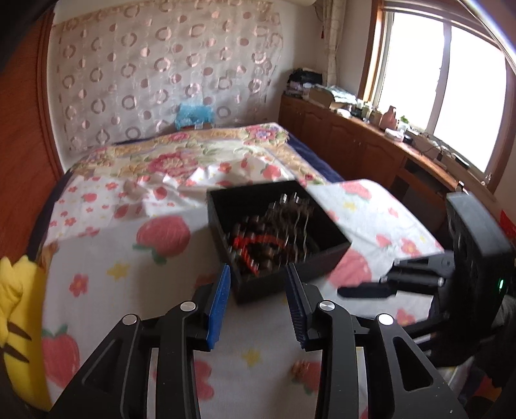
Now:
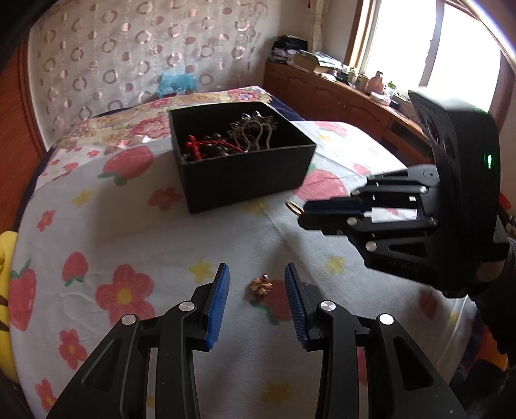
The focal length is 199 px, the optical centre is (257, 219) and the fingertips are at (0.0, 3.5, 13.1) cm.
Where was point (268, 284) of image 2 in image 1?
[306, 366]
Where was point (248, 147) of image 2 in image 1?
[286, 234]
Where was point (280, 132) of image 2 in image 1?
[315, 218]
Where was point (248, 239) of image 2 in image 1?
[289, 329]
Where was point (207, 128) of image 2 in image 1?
[246, 209]
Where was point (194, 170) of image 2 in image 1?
[249, 285]
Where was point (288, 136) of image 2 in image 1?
[324, 226]
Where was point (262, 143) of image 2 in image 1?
[299, 228]
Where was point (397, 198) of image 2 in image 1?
[418, 287]
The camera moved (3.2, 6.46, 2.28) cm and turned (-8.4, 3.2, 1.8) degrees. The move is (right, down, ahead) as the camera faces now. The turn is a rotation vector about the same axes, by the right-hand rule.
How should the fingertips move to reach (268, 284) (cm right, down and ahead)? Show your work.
Same point in image 1: (306, 366)
Lens distortion: too large to triangulate
Estimated depth ≈ 14.0 cm
Right of the camera = (x - centre x) · depth / focal length = (268 - 257) · 14.0 / 199 = 0.8 cm
Down from the camera = (y - centre y) · depth / focal length = (284 - 219) · 14.0 / 199 = 4.6 cm
From the fingertips = (right, down, depth) - fingertips = (0.8, 4.6, 14.0) - (0.0, 3.5, 13.1) = (0.8, 1.1, 0.9) cm
Between the fingers? maybe
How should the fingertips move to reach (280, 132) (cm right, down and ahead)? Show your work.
Same point in image 1: (315, 218)
Lens distortion: too large to triangulate
Estimated depth ≈ 22.0 cm
Right of the camera ≈ 2.7 cm
Down from the camera ≈ -10.4 cm
From the fingertips = (right, down, depth) - fingertips = (2.7, -10.4, 22.0) - (0.0, 3.5, 13.1) = (2.7, -13.9, 8.9) cm
Between the fingers? no
